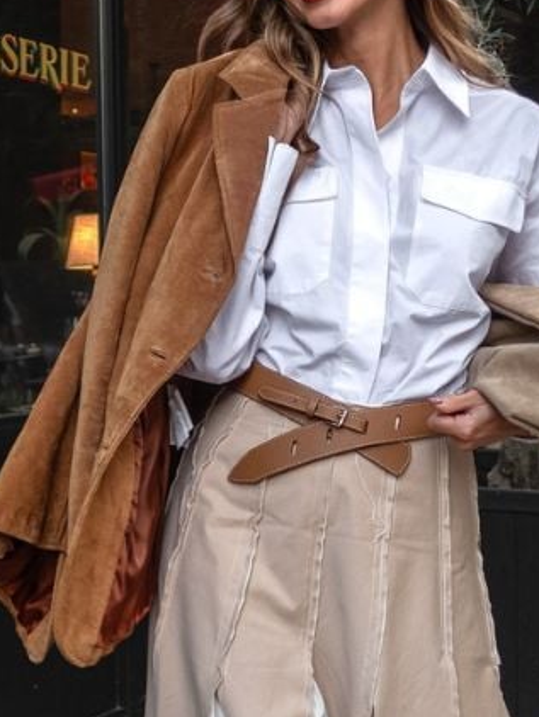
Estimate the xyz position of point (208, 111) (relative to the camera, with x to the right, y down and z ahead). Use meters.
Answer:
(-0.09, -0.35, 2.19)

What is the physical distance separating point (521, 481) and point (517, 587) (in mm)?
595

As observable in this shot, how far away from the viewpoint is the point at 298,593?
2.07 m

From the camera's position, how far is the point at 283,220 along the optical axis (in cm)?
216

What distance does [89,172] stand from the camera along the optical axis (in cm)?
461

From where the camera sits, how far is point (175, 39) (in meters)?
5.00

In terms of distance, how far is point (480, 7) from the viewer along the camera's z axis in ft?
14.1

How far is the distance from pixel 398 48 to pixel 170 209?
44 cm

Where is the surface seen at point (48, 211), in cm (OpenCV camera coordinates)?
(-65, -43, 447)

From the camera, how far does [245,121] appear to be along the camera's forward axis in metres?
2.13

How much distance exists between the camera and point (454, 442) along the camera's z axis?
7.17 ft

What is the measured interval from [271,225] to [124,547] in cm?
50

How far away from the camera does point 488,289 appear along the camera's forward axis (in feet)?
7.30

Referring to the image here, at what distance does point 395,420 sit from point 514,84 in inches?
130

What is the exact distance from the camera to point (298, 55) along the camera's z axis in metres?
2.27

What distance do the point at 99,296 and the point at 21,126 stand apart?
238 cm

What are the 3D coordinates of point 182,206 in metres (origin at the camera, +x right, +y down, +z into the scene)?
(-0.12, -0.21, 2.13)

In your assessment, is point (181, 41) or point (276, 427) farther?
point (181, 41)

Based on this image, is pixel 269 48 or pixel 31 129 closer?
pixel 269 48

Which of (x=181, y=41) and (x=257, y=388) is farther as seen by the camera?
(x=181, y=41)

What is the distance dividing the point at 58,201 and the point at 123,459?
8.12 feet
